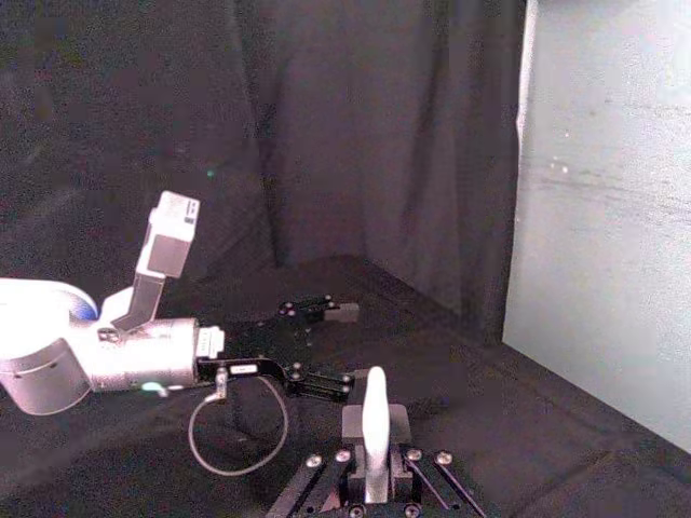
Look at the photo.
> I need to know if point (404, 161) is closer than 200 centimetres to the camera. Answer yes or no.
yes
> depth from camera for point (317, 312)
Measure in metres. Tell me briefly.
Point (317, 312) is at a depth of 0.421 metres.
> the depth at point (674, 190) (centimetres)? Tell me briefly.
Point (674, 190) has a depth from the camera of 62.7 centimetres.
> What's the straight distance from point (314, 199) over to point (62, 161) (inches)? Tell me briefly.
Taking depth into account, point (314, 199) and point (62, 161) are 16.6 inches apart.
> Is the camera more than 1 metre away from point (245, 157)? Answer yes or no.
no
